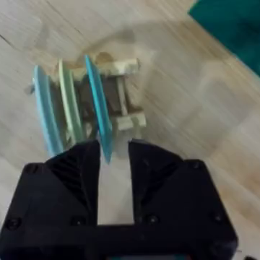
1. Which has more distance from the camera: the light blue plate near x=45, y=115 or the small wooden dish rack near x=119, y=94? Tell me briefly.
Probably the small wooden dish rack.
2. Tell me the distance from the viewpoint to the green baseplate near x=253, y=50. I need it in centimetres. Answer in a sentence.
The depth is 31.7 centimetres.
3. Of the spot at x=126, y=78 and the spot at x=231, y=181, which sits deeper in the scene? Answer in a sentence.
The spot at x=231, y=181 is deeper.
